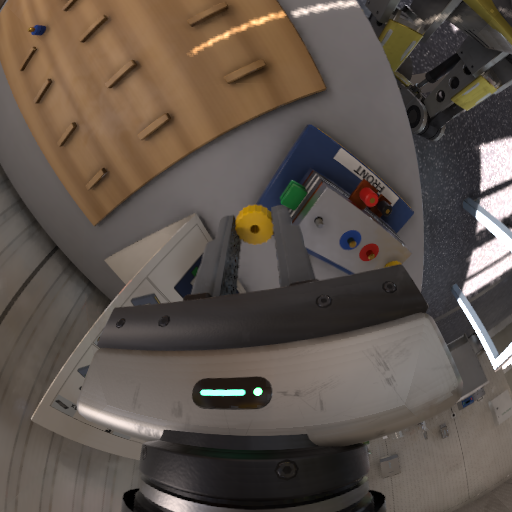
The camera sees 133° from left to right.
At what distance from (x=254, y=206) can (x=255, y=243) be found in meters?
0.03

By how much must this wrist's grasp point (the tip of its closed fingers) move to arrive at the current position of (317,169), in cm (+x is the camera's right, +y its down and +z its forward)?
(6.3, -6.6, 5.7)

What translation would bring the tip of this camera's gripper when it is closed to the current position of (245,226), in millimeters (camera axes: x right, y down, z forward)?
(-7, 4, -12)

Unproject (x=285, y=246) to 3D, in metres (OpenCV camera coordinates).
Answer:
(0.014, -0.005, 0.104)

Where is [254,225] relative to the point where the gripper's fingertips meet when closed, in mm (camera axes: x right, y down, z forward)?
(-1, 2, 0)

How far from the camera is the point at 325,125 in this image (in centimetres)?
19.1

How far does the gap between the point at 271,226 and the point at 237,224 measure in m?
0.02

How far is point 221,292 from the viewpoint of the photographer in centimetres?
9.2

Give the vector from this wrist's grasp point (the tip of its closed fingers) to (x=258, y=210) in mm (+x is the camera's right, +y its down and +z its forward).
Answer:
(2, -6, -16)

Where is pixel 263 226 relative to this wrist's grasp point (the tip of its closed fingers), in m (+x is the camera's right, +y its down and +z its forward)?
(0.005, 0.004, -0.012)

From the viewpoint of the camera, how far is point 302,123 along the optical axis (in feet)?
0.63

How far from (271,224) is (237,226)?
0.071 feet

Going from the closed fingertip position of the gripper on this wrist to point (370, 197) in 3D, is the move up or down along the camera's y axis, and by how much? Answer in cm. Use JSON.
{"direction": "up", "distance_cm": 2.5}

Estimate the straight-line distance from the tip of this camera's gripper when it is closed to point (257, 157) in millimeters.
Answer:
103

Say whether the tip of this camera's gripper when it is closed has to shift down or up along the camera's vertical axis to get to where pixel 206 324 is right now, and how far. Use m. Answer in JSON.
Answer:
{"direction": "down", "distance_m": 0.043}

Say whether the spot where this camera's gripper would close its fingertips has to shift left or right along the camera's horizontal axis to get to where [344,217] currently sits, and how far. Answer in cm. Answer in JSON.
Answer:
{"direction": "right", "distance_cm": 7.5}

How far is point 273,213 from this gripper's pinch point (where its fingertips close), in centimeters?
2.0

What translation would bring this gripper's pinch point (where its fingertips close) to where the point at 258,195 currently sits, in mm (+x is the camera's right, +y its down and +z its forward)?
(3, -46, 92)

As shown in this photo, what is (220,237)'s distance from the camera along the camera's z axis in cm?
12.4

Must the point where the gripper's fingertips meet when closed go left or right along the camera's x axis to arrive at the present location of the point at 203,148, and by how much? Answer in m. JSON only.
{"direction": "left", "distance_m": 0.055}
